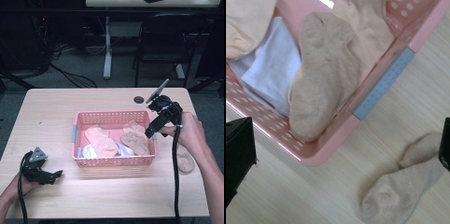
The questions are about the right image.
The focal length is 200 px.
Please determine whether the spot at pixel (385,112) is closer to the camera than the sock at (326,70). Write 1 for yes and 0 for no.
0

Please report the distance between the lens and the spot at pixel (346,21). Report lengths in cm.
25.7 cm

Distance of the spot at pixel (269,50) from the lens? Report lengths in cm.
23.0 cm

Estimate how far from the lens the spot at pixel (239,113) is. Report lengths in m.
0.180 m

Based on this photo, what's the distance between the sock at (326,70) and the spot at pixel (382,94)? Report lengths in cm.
7.6 cm

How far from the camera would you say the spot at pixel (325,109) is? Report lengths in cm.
22.6 cm

